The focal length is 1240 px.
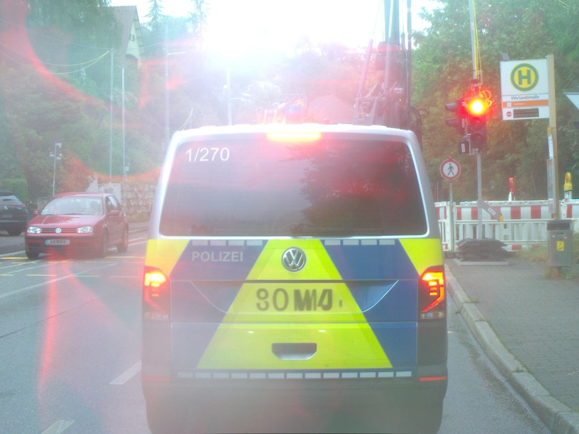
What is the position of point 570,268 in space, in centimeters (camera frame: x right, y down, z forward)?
(428, 78, 1888)

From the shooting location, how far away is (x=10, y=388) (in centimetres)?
975

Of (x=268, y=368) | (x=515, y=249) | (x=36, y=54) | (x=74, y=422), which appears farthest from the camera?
(x=36, y=54)

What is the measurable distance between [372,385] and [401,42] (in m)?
50.8

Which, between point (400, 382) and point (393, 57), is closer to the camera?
point (400, 382)

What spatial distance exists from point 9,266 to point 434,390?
60.7ft

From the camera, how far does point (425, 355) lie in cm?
702

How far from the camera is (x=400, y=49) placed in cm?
5698

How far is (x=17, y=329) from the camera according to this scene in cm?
1363

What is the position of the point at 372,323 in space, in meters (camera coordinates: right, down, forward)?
(0.47, 0.60, 7.01)

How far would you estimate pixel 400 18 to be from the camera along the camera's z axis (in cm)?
5800

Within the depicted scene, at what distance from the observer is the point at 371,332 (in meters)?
7.00

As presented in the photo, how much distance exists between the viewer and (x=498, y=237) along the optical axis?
79.2ft

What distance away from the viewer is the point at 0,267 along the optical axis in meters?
23.7

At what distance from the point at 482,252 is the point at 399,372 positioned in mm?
17370

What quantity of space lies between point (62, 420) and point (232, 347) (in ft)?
6.35

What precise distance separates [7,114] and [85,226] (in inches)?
199

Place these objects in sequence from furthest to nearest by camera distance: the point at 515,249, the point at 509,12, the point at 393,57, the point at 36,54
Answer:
the point at 393,57 → the point at 36,54 → the point at 509,12 → the point at 515,249

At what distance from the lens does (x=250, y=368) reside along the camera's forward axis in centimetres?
699

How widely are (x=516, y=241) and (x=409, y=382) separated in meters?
17.4

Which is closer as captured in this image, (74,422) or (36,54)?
(74,422)

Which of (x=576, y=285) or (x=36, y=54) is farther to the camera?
(x=36, y=54)

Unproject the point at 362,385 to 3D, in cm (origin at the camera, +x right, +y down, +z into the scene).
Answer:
(41, 95, 701)
